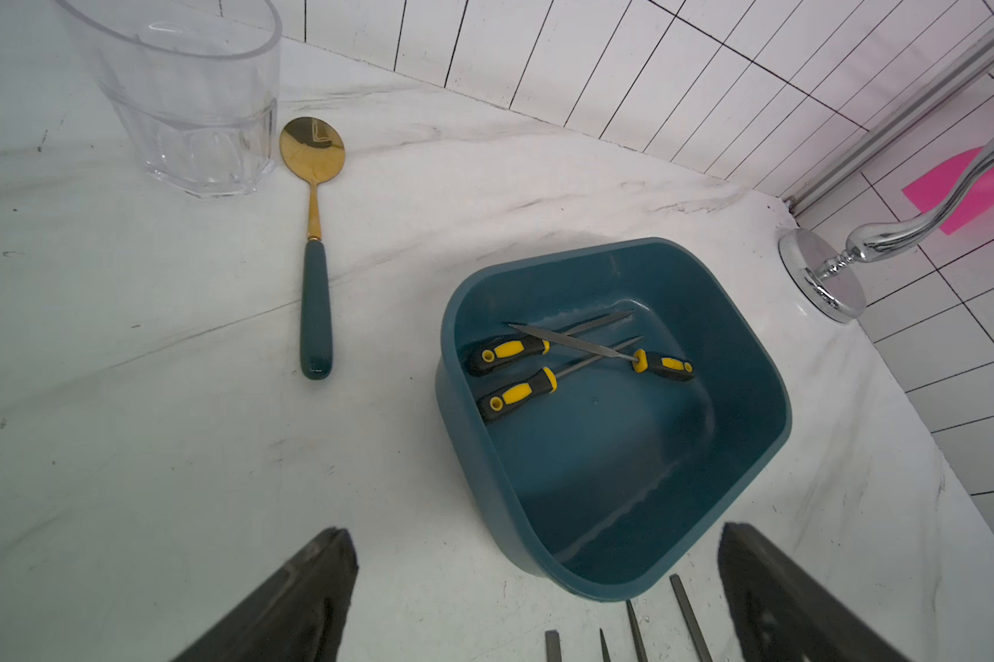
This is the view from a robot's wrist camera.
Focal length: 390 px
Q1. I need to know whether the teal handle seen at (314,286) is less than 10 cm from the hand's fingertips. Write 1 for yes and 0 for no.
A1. 0

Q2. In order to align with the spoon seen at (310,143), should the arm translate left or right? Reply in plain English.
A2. In the photo, the spoon seen at (310,143) is found to the left of the gripper.

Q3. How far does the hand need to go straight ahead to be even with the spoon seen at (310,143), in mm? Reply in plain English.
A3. Looking down the gripper's axis, the fingertips are behind the spoon seen at (310,143) by 226 mm.

